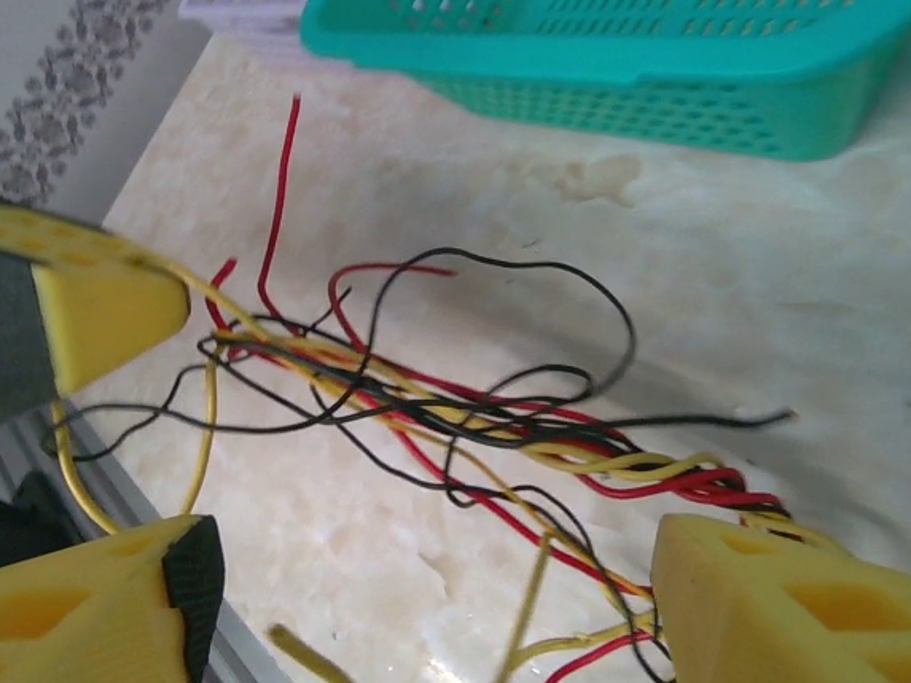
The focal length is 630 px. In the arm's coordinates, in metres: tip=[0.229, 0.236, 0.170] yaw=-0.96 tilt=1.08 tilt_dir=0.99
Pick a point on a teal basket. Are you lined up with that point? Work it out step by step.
Teal basket: pixel (736, 43)
Spot straight below the gripper: (709, 604)
Gap right in the picture ~ 0.060 m
Gap up in the picture ~ 0.123 m
Picture right, in the arm's axes = (cos(yaw), sin(yaw)) = (cos(-0.96), sin(-0.96)) = (0.574, -0.819)
Picture up, in the arm's axes = (-sin(yaw), cos(yaw)) = (0.819, 0.574)
Move = gap right * picture right + gap up * picture up = 0.060 * (0.574, -0.819) + 0.123 * (0.819, 0.574) = (0.135, 0.021) m
New position = tip + move = (0.229, 0.236) + (0.135, 0.021) = (0.364, 0.257) m
Distance to move = sqrt(0.135**2 + 0.021**2) = 0.137 m
Lined up (within 0.02 m)? 0.137 >= 0.02, so no
